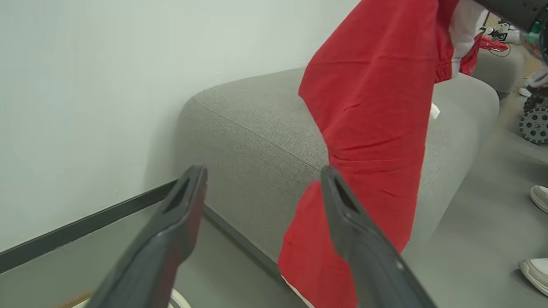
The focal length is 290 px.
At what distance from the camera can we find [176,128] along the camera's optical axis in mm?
664

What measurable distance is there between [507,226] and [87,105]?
123.1 centimetres

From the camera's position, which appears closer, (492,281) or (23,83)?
(23,83)

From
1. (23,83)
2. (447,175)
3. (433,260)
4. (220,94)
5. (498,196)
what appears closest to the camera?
(23,83)

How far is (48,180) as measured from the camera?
1.797ft

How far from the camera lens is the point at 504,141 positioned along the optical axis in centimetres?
155.1

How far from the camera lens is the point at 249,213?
555 millimetres

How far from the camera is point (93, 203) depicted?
0.646m

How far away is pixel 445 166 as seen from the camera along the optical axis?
1.744 ft

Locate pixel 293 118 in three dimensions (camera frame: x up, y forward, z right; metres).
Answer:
(0.067, 0.550, 0.037)

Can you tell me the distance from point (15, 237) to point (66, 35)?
42.2cm

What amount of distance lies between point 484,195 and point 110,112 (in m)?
1.237

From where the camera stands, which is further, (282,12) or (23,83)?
(282,12)

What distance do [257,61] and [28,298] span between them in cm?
78.2

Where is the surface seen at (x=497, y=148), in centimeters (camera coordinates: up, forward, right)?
(2.9, 145.1, 112.4)

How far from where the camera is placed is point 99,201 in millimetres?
658

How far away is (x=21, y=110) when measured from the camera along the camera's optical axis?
0.466 meters

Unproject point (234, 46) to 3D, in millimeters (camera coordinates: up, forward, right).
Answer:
(286, 758, -104)

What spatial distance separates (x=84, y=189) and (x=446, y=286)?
885 mm

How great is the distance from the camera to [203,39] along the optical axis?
2.229 ft

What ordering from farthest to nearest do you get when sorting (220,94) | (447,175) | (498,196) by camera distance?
(498,196) > (220,94) > (447,175)

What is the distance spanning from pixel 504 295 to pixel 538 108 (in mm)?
1408

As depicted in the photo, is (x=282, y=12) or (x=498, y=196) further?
(x=498, y=196)
